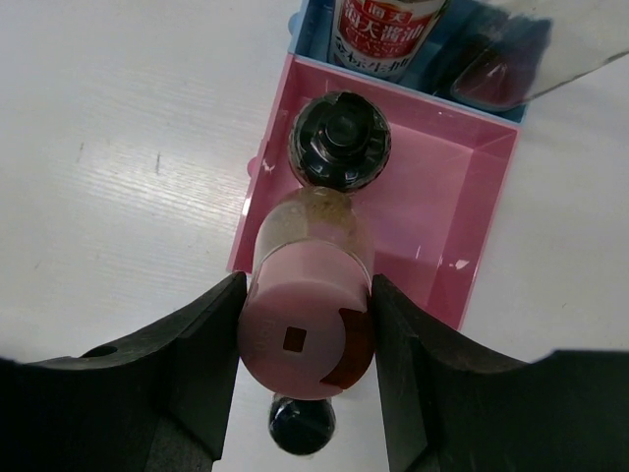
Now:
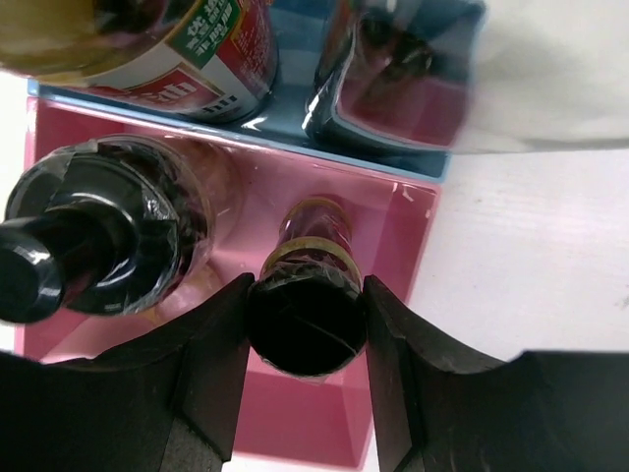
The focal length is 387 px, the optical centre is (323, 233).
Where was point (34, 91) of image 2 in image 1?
[292, 51]
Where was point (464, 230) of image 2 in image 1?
[521, 190]
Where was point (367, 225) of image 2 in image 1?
[453, 179]
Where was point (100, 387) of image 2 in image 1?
on the gripper
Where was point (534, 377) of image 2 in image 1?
on the gripper
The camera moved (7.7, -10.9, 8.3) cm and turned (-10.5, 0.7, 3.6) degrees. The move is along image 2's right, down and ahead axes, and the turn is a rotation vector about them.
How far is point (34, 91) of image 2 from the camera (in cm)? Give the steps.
Match in image 1: (292, 51)
Lens distortion: small
With the camera's turn undone = (292, 51) rotated by (10.5, -0.7, -3.6) degrees = (268, -42)
Disparity in x = 268 − 34 = 234 px
Pixels from centre = 268 − 323 = -55 px
Depth = (focal length × move right − pixels from centre × move ahead) / disparity = (387 × 7.7 − (-55) × 8.3) / 234 = (2979.9 − (-456.5)) / 234 = 3436.4 / 234 = 14.7 cm
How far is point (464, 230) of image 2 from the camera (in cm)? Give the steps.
Match in image 1: (521, 190)
Lens distortion: small
With the camera's turn undone = (521, 190) rotated by (10.5, -0.7, -3.6) degrees = (518, 104)
Disparity in y = 104 − 230 = -126 px
Pixels from centre = 104 − 233 = -129 px
Depth = (focal length × move down − pixels from centre × move ahead) / disparity = (387 × (-10.9) − (-129) × 8.3) / (-126) = (-4218.3 − (-1070.7)) / (-126) = -3147.6 / (-126) = 25.0 cm
